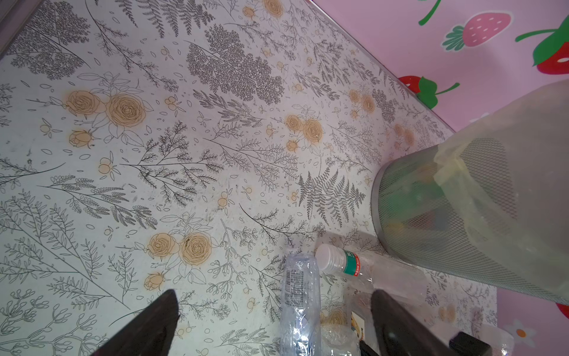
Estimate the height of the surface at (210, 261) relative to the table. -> approximately 0.0 centimeters
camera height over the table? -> approximately 28.8 centimeters
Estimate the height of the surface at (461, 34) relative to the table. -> approximately 11.5 centimeters
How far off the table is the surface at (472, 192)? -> approximately 16.6 centimeters
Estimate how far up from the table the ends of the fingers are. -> approximately 19.5 centimeters
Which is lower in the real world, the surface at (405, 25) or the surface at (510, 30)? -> the surface at (405, 25)
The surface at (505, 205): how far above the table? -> approximately 19.7 centimeters
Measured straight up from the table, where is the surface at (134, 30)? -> approximately 0.0 centimeters
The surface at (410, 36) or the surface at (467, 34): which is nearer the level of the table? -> the surface at (410, 36)
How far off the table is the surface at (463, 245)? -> approximately 13.9 centimeters
